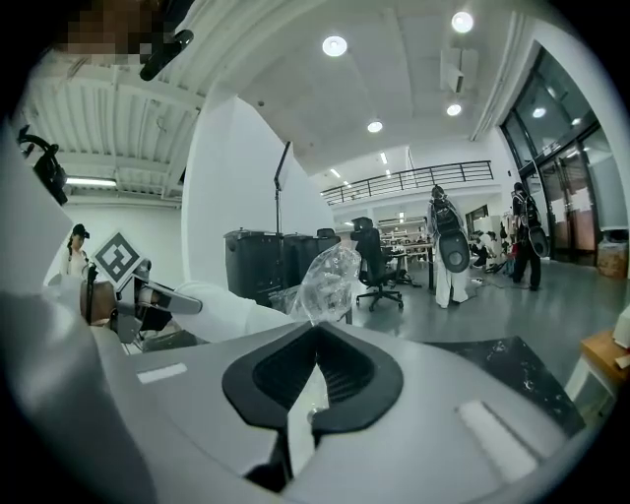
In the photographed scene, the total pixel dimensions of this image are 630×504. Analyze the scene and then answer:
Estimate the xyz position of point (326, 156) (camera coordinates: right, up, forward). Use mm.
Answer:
(397, 4298, 6253)

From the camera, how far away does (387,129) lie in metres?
4.329

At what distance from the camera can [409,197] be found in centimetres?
476.3

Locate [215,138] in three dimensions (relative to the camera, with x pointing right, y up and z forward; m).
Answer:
(-0.728, 0.785, 0.788)

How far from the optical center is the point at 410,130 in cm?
408.4

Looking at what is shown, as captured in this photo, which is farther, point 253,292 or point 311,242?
point 311,242

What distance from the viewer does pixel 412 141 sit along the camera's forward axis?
4550 mm

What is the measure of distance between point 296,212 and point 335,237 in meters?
1.028

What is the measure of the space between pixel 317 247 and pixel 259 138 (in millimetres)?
2196

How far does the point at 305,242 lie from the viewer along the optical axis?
201.7cm

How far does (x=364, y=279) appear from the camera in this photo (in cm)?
180.2

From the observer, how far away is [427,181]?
4.409m

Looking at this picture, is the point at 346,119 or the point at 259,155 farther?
the point at 346,119

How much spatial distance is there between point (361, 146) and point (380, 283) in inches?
239.75

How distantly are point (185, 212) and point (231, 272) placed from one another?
0.643m

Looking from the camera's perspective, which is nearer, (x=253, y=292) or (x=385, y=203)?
(x=253, y=292)

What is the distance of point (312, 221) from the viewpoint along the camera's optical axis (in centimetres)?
340.2

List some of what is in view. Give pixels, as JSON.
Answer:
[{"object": "crumpled bag", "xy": [331, 278]}, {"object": "slipper", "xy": [221, 311]}]
